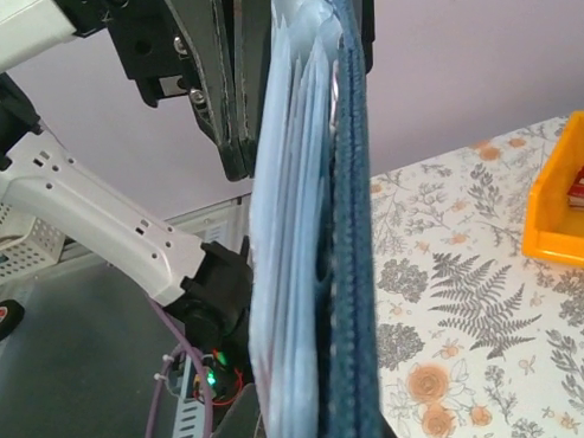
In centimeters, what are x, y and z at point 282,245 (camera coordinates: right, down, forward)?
(-0.1, 0.4, 7.3)

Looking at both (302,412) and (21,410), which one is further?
(21,410)

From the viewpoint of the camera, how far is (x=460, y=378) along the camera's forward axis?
482 millimetres

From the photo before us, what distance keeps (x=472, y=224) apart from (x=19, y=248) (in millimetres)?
738

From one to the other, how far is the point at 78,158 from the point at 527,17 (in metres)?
0.672

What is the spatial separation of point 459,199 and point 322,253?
620 mm

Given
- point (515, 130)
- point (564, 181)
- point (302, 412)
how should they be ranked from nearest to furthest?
point (302, 412) → point (564, 181) → point (515, 130)

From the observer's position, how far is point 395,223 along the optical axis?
67.2 centimetres

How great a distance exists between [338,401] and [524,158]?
68.2 cm

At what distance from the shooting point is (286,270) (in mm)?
72

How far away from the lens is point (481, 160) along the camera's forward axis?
697 mm

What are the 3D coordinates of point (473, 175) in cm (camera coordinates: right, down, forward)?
(24.4, -5.8, 67.9)

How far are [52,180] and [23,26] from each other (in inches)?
6.49

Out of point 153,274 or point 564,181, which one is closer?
point 153,274

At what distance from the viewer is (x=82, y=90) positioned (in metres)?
0.722

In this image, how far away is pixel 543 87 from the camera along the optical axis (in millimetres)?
717

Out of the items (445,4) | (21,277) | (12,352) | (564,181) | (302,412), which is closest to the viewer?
(302,412)

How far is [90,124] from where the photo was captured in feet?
2.485

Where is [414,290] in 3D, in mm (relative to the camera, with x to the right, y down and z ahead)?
(140, 82, 580)

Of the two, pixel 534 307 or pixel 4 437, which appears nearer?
pixel 534 307

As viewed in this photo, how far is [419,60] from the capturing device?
692 mm

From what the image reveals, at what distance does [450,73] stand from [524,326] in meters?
0.371

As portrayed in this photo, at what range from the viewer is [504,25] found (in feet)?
2.162
